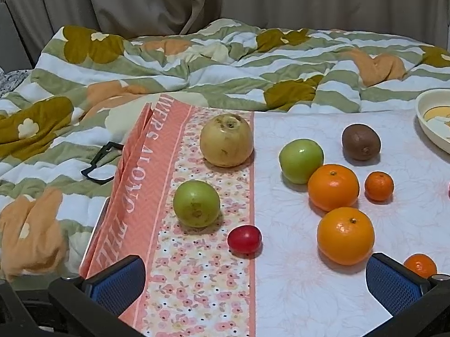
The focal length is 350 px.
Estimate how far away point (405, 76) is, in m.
1.05
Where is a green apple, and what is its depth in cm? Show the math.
Pixel: (300, 156)
Edge pixels: (284, 176), (315, 142)
Apparent size = sqrt((315 - 284)^2 + (176 - 142)^2) = 46 px
Physical size ≈ 5.6 cm
Depth = focal length * physical size / apparent size = 350 * 5.6 / 46 = 42.6 cm
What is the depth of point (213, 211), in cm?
36.6
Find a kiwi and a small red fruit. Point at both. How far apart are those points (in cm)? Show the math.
Kiwi: pixel (361, 142), depth ≈ 43.3 cm
Small red fruit: pixel (244, 240), depth ≈ 34.4 cm
Difference in the image plane ≈ 18.5 cm
Depth difference = 43.3 - 34.4 = 8.9 cm
Straight-line distance = sqrt(difference in the image plane^2 + depth difference^2) = sqrt(18.5^2 + 8.9^2) = 20.5 cm
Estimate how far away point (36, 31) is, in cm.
132.3
